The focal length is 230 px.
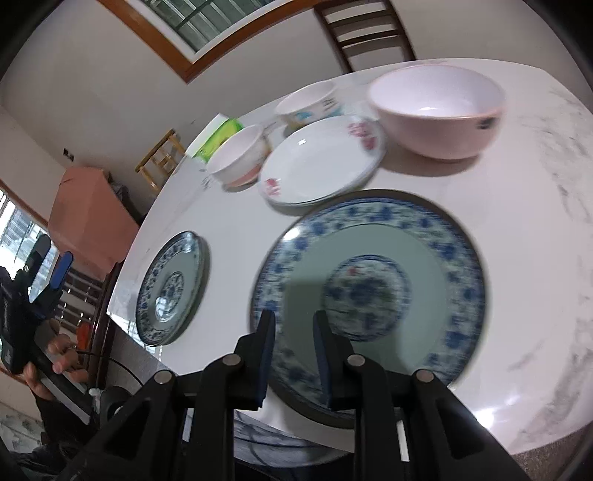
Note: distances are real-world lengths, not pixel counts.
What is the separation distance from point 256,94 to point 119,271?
6.687 feet

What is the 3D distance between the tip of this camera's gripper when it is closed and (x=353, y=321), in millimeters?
61

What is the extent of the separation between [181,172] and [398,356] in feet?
2.564

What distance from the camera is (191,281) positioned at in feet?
0.992

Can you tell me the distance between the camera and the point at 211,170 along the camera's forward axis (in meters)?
0.347

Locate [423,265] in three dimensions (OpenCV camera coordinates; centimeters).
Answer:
(10.0, 0.7, 15.4)

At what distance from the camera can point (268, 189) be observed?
0.943ft

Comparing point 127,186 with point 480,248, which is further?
point 127,186

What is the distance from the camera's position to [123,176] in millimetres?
1765

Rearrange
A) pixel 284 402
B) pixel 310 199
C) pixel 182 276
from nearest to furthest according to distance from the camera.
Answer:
pixel 284 402 → pixel 310 199 → pixel 182 276

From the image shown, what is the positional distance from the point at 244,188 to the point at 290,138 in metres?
0.113

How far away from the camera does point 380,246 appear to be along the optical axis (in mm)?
182

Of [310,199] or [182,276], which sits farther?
[182,276]

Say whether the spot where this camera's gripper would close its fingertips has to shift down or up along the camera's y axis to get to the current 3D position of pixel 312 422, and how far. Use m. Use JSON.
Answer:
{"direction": "down", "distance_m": 0.095}

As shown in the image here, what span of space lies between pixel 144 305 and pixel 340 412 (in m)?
0.371

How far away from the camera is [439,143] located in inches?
5.54

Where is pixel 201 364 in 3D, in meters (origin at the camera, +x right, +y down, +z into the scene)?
(-0.107, 0.127, 0.229)

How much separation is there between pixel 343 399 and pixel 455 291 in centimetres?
11.7

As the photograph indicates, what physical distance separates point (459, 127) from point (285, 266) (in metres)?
0.197

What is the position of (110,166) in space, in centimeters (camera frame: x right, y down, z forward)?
(-184.8, -91.2, 162.8)

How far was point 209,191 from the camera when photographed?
43.4 cm

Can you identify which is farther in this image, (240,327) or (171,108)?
(171,108)

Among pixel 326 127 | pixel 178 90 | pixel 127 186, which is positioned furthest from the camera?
pixel 127 186

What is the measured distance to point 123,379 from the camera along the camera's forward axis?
4.674ft

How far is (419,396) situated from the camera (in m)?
0.056

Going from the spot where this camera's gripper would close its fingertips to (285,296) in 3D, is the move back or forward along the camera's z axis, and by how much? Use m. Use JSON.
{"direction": "forward", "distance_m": 0.077}

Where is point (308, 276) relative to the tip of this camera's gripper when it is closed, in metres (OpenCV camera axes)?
(0.014, -0.018, 0.076)
